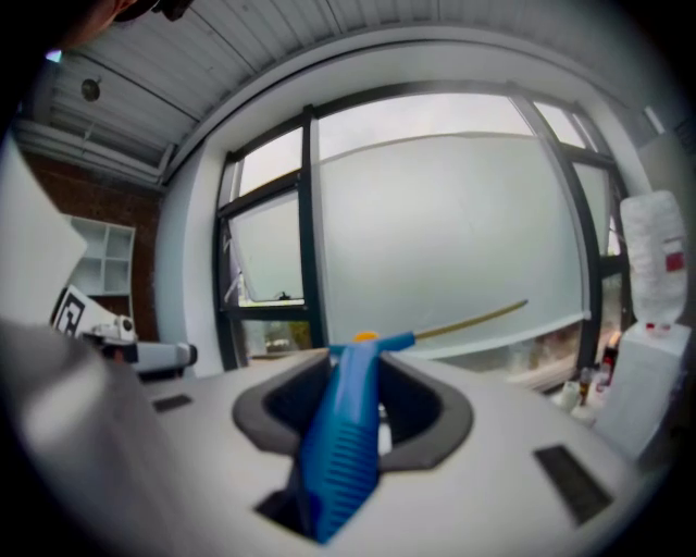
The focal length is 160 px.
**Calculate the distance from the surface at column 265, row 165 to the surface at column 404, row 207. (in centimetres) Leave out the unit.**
124.1

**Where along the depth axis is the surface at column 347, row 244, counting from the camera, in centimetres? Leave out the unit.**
89.0

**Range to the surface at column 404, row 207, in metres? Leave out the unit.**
0.808

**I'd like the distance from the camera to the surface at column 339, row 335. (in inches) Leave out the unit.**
34.6

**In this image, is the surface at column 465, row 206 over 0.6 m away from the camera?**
Yes

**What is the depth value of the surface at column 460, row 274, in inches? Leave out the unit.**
28.1

